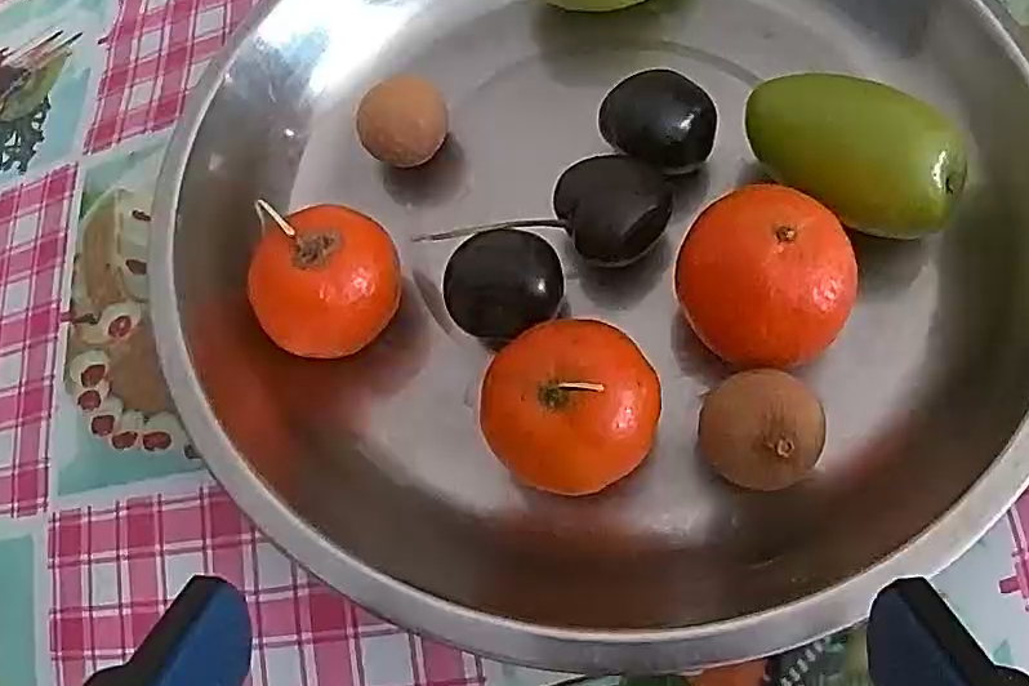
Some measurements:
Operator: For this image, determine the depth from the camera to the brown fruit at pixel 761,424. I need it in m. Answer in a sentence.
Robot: The camera is separated from the brown fruit at pixel 761,424 by 0.154 meters.
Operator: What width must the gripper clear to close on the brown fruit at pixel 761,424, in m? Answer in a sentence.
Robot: The span of the brown fruit at pixel 761,424 from edge to edge is 0.026 meters.
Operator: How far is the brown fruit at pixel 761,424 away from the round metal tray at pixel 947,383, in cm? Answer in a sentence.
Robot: Taking depth into account, the brown fruit at pixel 761,424 and the round metal tray at pixel 947,383 are 5.2 centimeters apart.
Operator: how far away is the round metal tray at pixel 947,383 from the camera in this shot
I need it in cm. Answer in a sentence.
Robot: From the lens, the round metal tray at pixel 947,383 is about 16.8 centimeters away.
